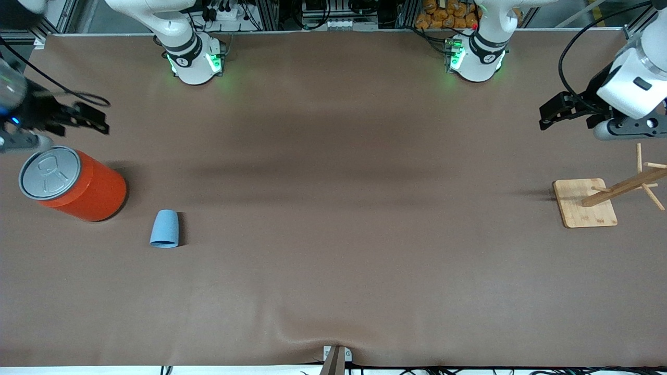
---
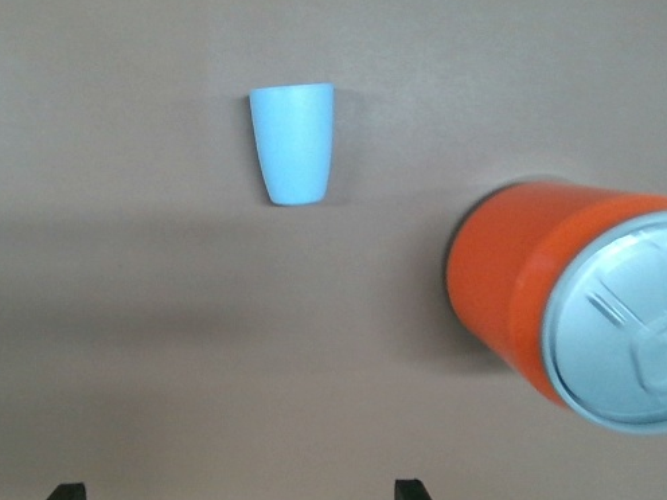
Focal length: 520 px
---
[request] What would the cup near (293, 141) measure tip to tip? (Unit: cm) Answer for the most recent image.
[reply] 10.6 cm
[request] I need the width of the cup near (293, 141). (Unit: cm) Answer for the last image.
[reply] 7.1 cm
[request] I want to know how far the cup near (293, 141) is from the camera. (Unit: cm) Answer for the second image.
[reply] 46.4 cm
